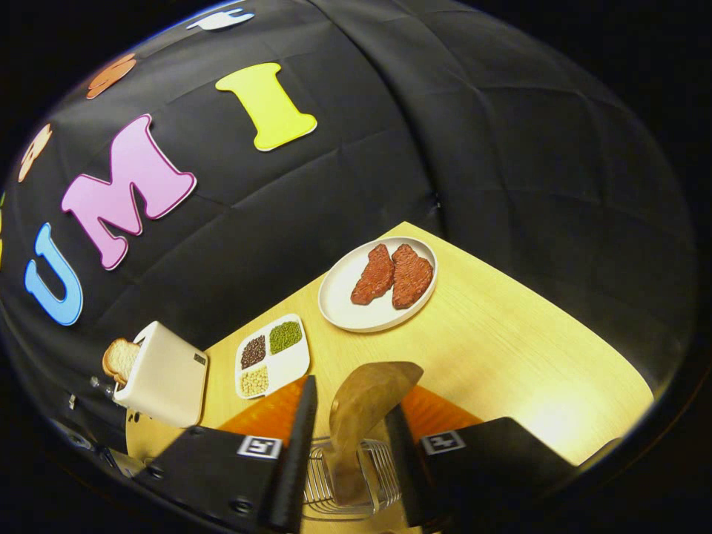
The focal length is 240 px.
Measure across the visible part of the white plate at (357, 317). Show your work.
Real size ≈ 21.0 cm
Opposite edges: (319, 305), (438, 265)
Apparent size = √((438 - 319)² + (305 - 265)²) = 126 px
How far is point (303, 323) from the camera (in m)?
0.415
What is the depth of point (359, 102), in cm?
47.6
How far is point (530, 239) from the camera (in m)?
0.545
